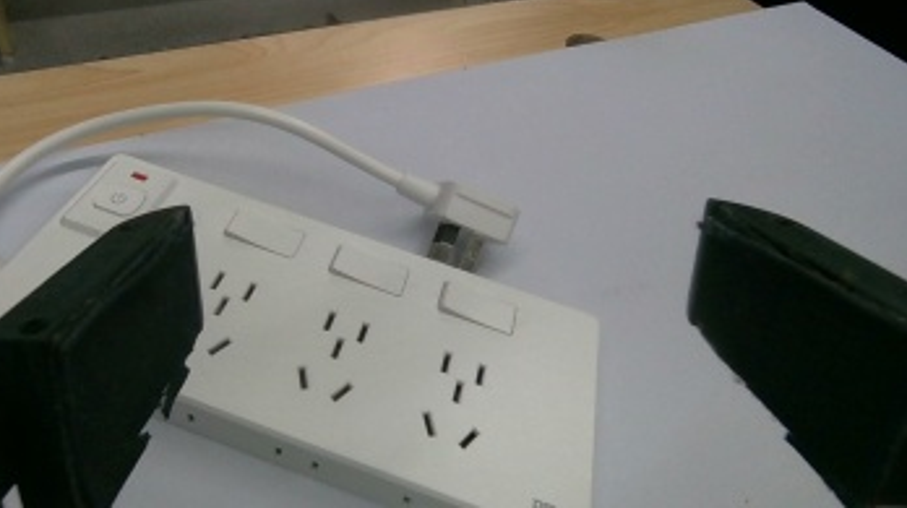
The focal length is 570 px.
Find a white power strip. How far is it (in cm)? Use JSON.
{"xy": [392, 373], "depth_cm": 19.5}
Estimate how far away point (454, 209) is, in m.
0.239
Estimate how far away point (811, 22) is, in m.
0.503
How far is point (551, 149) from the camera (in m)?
0.327
